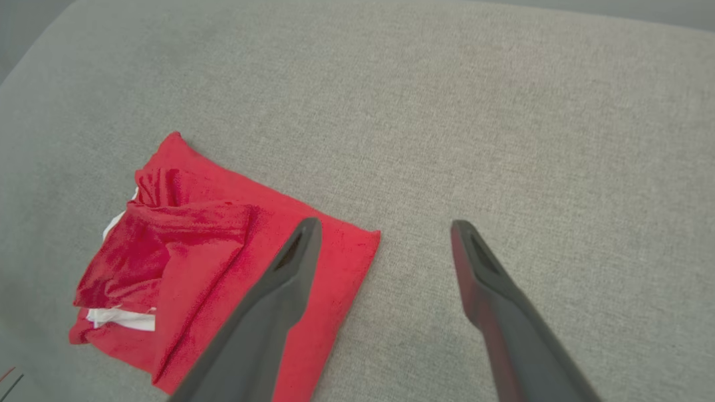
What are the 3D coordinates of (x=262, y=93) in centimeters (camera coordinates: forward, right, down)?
(32.4, -9.3, -10.6)

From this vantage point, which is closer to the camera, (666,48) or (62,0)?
(666,48)

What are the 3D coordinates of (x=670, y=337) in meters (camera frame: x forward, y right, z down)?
(0.184, 0.191, 0.084)

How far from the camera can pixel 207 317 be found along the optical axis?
23.3 cm

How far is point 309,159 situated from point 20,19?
6.550ft

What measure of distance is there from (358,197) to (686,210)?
0.758 feet

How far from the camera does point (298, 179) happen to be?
279mm

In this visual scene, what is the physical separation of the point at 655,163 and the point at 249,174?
0.320 metres

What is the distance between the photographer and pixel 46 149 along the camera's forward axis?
383 mm

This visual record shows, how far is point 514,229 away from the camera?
8.88 inches

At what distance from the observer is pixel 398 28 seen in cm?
32.6

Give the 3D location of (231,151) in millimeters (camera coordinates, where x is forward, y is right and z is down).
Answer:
(306, -116, -45)

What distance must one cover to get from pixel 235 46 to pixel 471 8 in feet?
0.834

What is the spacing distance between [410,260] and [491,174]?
9.0cm

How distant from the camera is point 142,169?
0.978 feet

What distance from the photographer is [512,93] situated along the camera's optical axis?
26.7cm

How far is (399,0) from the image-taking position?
1.144 ft

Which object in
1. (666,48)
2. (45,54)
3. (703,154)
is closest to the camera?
(703,154)

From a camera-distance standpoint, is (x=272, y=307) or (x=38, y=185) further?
(x=38, y=185)

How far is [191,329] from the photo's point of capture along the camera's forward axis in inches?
9.10

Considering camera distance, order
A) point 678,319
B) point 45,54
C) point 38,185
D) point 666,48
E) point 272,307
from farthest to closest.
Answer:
1. point 45,54
2. point 38,185
3. point 666,48
4. point 678,319
5. point 272,307

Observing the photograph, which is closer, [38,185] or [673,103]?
[673,103]
